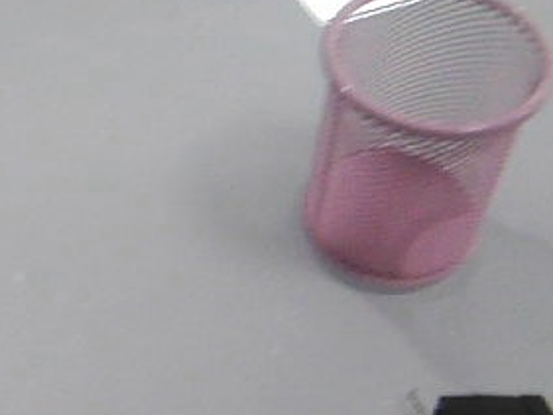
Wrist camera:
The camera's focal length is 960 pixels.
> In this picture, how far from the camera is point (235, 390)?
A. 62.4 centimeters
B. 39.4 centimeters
B
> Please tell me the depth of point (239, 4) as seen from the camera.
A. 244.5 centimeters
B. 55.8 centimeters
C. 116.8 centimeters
B
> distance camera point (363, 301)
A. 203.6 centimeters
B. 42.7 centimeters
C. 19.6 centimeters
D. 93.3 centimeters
B
